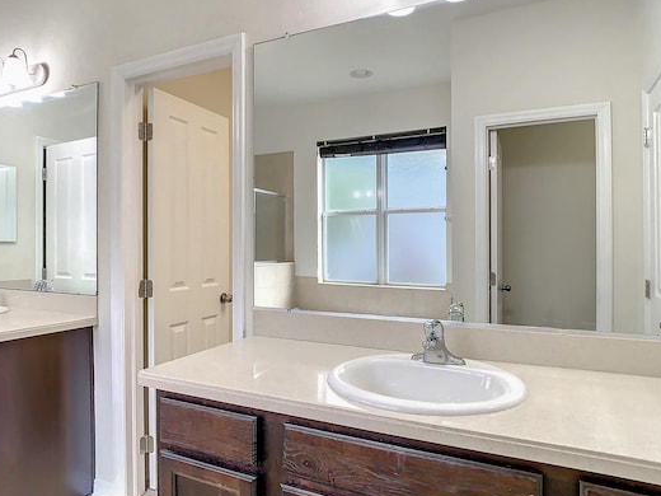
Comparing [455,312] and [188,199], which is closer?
[455,312]

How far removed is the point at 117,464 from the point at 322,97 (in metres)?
1.89

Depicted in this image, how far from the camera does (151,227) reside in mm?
2140

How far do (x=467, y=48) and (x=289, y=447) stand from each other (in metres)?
1.29

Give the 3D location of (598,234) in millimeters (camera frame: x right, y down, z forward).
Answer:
(765, -39, 1339)

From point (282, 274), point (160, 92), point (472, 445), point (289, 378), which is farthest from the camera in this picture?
point (160, 92)

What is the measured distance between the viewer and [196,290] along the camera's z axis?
2429 millimetres

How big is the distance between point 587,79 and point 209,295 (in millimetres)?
2006

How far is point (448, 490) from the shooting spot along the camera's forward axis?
94 centimetres

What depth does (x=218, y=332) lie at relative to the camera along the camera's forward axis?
102 inches

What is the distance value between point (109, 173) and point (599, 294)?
6.61 ft

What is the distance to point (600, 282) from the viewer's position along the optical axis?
1.34 m

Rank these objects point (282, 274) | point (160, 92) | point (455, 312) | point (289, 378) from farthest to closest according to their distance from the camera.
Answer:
point (160, 92)
point (282, 274)
point (455, 312)
point (289, 378)

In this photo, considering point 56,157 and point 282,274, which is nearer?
point 282,274

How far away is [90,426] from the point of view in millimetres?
2145

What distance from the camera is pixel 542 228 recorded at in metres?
1.41

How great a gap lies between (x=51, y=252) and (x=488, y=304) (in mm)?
2151

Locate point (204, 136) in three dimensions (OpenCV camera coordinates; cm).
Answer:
(-71, -62, 249)

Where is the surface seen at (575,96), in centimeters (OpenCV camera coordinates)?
(70, -44, 134)

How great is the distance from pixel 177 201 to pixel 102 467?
1.33 meters

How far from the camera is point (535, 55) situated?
137 centimetres

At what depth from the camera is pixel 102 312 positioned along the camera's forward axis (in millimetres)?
2114

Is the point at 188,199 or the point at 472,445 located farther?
the point at 188,199
